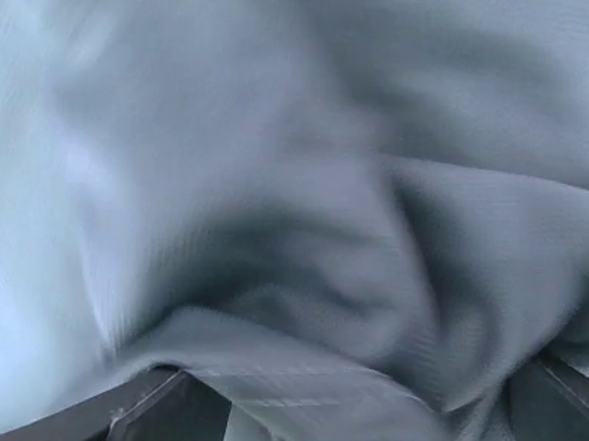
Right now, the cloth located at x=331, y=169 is 0.051 meters from the gripper tips.
